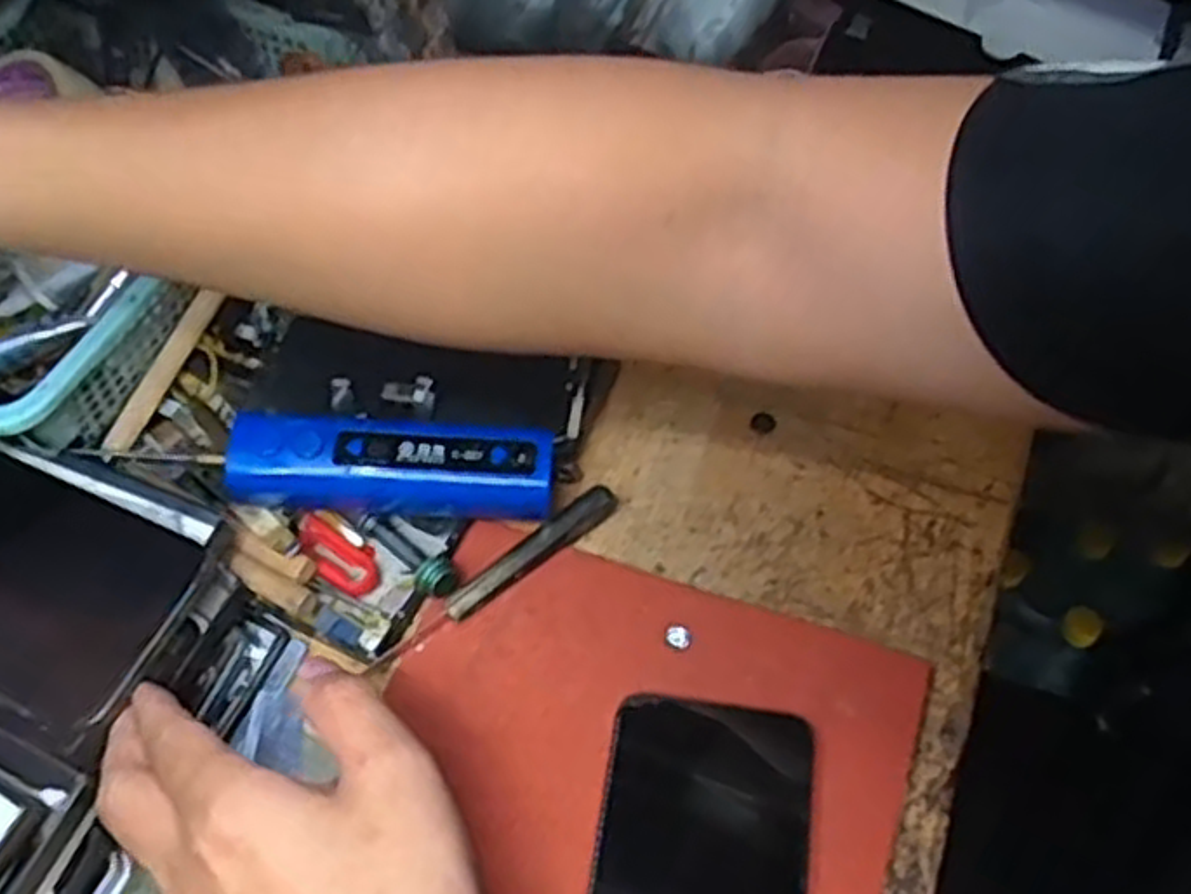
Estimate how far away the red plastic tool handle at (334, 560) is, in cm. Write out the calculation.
Edge pixels: (297, 524), (378, 587)
Physical span across the view: about 4.4 cm
Apparent span = sqrt((378 - 297)^2 + (587 - 524)^2) = 103 px
Focal length: about 1060 px
Distance = focal length * physical span / apparent span = 1060 * 4.4 / 103 = 45.3 cm
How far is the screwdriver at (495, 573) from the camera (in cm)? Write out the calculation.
Edge pixels: (369, 675), (613, 491)
Physical span across the view: about 12.9 cm
Apparent span = sqrt((613 - 369)^2 + (675 - 491)^2) = 306 px
Distance = focal length * physical span / apparent span = 1060 * 12.9 / 306 = 44.7 cm
